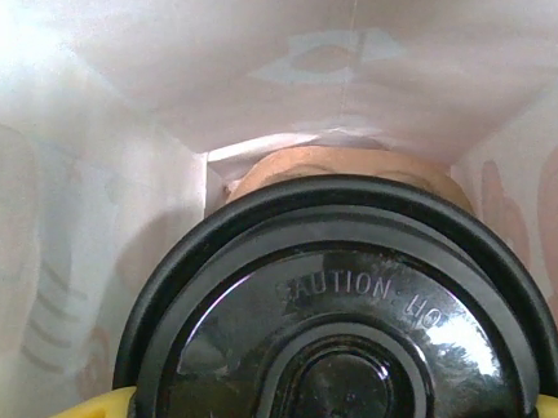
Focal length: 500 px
Quick one: depth of the spot at pixel (323, 404)? Use centimeters. Roughly 8.1 centimetres from the viewpoint.
Depth to the spot at pixel (384, 354), please. Use centimeters. 8.0 centimetres, roughly.
Quick one: depth of the spot at pixel (455, 333)? Use centimeters. That's 8.1 centimetres.
what is distance of the spot at pixel (432, 243) to the camera
Use centimeters. The camera is 8.2 centimetres from the spot at pixel (432, 243).
Is the spot at pixel (417, 339) in excess of 4.7 centimetres from the lens? yes
